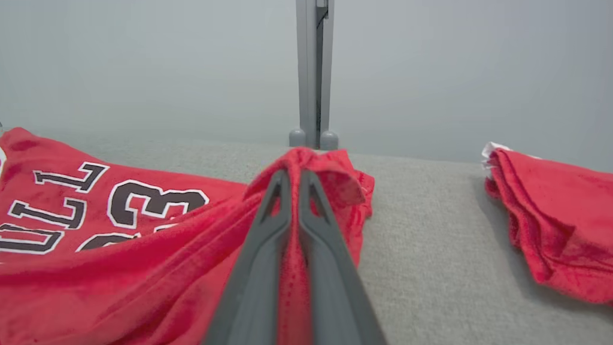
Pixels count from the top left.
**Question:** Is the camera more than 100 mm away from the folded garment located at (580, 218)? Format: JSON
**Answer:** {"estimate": true}

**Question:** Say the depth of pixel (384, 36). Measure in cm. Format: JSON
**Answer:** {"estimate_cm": 52.1}

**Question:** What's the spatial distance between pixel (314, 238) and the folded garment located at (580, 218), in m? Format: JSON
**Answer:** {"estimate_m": 0.215}

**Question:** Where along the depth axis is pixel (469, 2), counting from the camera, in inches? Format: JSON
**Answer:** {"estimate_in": 18.3}

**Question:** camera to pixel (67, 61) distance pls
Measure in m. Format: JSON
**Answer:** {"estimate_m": 0.676}

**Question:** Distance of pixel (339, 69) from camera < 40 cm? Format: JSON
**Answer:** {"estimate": false}

